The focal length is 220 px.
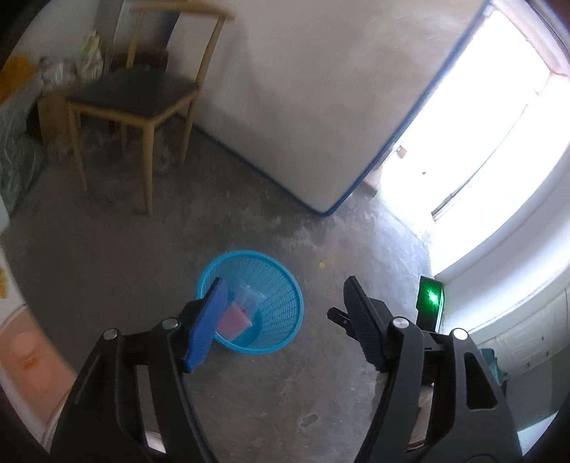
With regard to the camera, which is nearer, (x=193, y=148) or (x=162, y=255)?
(x=162, y=255)

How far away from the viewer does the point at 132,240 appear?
1.976 ft

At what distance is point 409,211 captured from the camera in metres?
1.705

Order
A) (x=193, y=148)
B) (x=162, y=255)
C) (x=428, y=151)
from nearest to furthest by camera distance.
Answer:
(x=162, y=255), (x=193, y=148), (x=428, y=151)

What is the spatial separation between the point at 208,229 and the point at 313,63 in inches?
31.34

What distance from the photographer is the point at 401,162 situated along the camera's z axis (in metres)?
2.598

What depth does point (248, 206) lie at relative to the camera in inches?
36.24

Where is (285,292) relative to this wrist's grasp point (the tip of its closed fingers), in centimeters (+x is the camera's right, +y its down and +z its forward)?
(-0.2, 13.4, 42.0)

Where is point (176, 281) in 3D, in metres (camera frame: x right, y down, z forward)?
(-0.339, 0.169, 0.602)

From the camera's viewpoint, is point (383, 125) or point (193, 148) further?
point (193, 148)

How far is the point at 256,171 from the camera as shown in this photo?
1089 mm

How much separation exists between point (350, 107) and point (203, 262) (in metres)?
0.811

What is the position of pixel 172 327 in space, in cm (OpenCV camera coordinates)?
(-4.6, 4.1, 7.3)

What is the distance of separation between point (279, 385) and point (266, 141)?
0.992 metres

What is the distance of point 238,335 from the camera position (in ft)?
1.826

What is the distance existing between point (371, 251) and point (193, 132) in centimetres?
118.0

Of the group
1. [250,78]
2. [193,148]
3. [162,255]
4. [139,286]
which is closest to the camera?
[139,286]

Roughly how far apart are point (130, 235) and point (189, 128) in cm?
47.3

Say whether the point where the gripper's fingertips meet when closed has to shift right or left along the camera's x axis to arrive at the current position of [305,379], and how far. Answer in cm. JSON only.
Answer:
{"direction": "right", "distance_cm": 6.3}

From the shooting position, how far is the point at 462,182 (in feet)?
5.576

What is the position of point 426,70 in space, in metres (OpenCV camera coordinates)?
(0.550, -0.609, 0.554)

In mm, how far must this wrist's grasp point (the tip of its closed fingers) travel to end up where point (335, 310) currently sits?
178

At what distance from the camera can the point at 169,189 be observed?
79.1cm

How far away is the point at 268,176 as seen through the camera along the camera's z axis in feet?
3.582

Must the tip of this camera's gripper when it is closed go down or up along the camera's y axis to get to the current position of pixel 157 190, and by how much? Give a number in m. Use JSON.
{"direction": "up", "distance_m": 0.182}

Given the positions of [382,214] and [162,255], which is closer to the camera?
[162,255]

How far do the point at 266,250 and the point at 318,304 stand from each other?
28.3 cm
